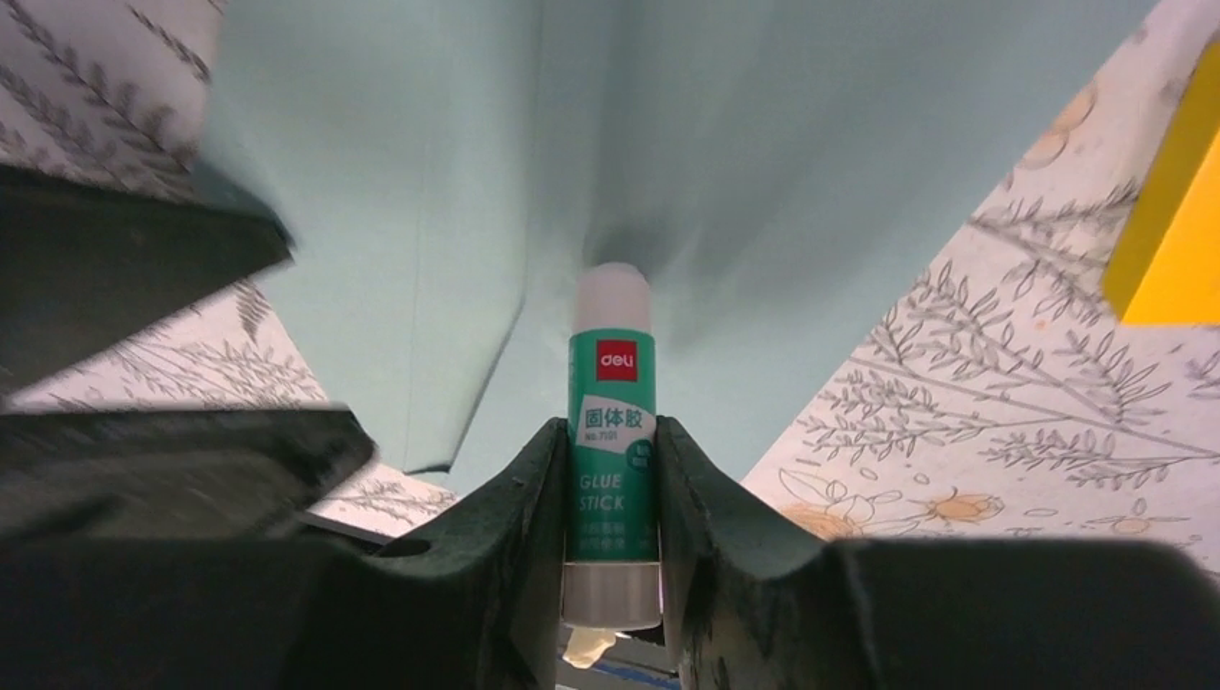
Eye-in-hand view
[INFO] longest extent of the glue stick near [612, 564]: 8 cm
